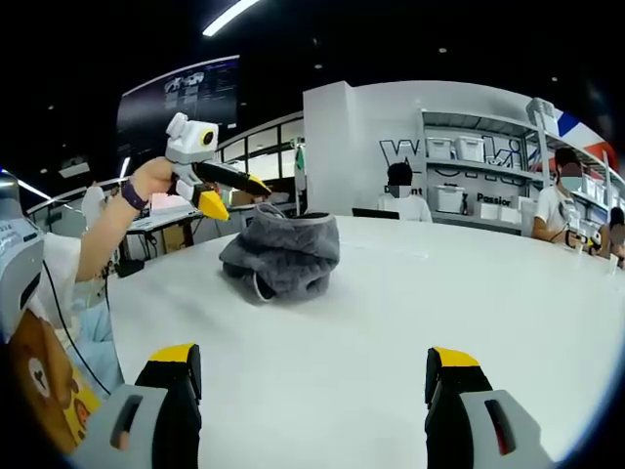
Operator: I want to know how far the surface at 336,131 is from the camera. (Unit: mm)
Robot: 3053 mm
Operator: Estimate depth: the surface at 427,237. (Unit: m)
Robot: 0.670 m
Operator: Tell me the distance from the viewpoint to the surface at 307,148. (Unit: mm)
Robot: 3360 mm
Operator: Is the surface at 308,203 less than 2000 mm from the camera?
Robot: no
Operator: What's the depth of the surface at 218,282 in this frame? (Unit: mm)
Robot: 384 mm
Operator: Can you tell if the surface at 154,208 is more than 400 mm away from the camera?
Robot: yes
